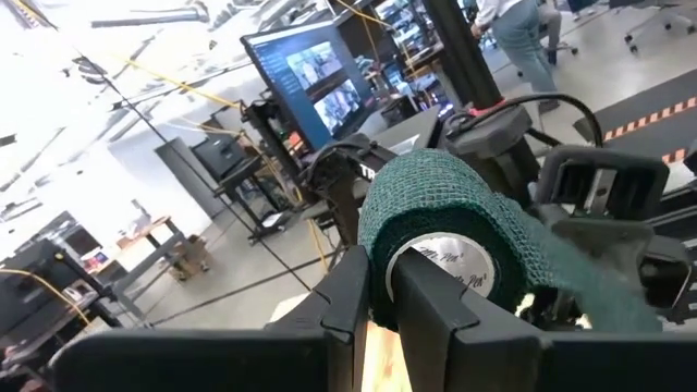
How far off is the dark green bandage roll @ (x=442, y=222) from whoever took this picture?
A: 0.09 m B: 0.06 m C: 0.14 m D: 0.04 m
A
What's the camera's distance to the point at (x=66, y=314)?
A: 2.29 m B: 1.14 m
A
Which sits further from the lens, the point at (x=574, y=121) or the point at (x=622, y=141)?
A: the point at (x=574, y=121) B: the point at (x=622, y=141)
A
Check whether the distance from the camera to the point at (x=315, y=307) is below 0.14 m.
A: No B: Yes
B
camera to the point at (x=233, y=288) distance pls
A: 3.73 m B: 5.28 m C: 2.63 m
A
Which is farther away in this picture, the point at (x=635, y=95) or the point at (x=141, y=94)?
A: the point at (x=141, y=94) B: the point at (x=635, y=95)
A
